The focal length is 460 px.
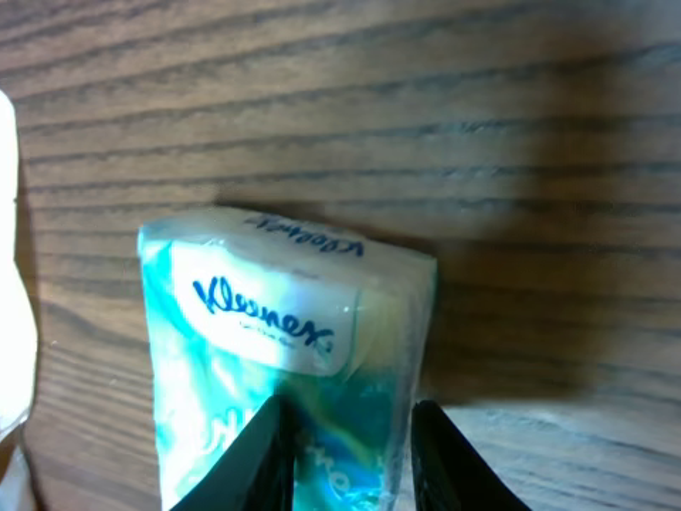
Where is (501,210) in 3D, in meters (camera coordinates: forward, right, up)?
(0.083, 0.030, 0.008)

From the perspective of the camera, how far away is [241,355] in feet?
0.285

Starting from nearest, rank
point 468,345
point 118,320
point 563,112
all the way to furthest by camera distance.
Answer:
point 563,112 → point 468,345 → point 118,320

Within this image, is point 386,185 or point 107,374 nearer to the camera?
point 386,185

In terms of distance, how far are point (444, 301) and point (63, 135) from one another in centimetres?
10.1

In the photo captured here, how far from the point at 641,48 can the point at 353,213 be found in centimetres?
5.6

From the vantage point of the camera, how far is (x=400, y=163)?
87mm

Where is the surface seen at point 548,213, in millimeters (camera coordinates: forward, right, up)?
(80, 37, 7)

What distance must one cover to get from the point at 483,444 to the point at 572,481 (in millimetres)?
20

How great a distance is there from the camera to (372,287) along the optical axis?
0.076 m

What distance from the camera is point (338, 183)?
0.093 m

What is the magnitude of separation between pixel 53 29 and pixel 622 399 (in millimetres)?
146

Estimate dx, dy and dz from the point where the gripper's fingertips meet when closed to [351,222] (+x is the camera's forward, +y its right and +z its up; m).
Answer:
(0.000, -0.003, 0.041)

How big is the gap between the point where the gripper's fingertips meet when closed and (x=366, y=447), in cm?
1.0

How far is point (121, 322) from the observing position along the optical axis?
0.433 ft

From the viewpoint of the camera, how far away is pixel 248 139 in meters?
0.098

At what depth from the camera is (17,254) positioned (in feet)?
0.455

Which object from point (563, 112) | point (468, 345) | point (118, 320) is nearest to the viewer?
point (563, 112)

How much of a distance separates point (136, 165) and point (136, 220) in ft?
0.046

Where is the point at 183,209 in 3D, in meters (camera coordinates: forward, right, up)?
(0.111, -0.037, 0.011)

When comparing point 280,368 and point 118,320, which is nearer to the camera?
point 280,368

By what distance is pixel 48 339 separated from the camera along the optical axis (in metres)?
0.147

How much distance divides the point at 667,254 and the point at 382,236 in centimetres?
5.1

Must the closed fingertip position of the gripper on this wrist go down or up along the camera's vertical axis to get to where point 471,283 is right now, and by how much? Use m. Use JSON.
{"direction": "up", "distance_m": 0.029}

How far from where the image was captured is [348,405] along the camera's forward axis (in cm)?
8.2

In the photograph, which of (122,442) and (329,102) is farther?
(122,442)

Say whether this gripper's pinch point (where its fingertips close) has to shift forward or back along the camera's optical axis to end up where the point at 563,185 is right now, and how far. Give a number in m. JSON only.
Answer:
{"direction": "back", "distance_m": 0.017}
